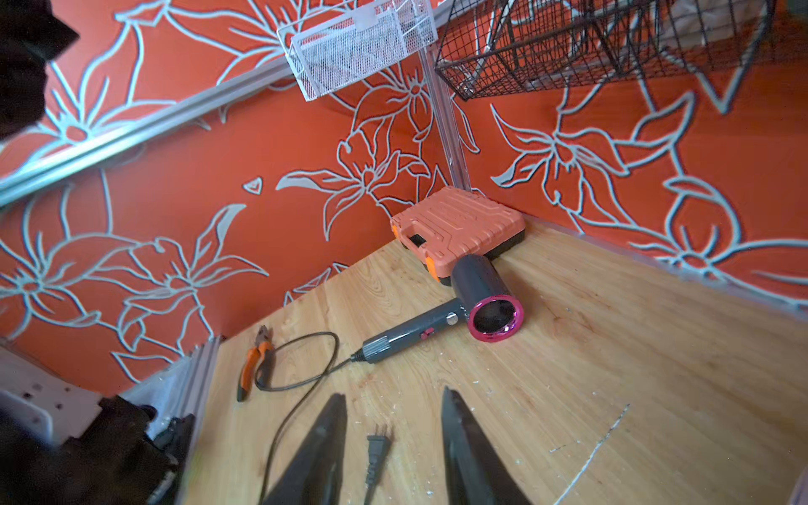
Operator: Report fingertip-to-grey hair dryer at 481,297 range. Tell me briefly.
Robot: 302 millimetres in a straight line.
